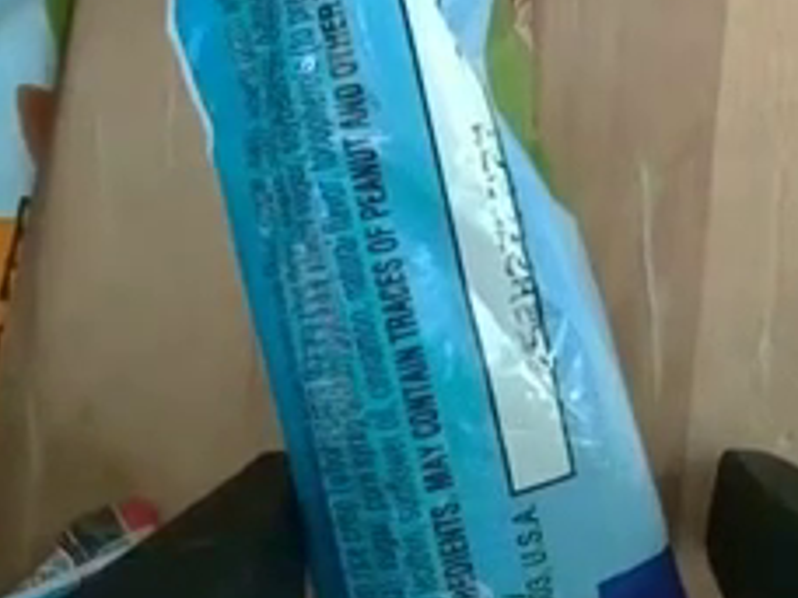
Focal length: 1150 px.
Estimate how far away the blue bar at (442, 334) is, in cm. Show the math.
True size ≈ 2.6 cm
Edge pixels: (266, 371), (598, 302)
Size in pixels = √((598 - 266)² + (371 - 302)²) = 339 px
Distance = focal length · true size / size in pixels = 1150 · 2.6 / 339 = 8.8 cm
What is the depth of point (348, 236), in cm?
8.4
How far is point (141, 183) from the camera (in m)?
0.109
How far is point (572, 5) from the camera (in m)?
0.102
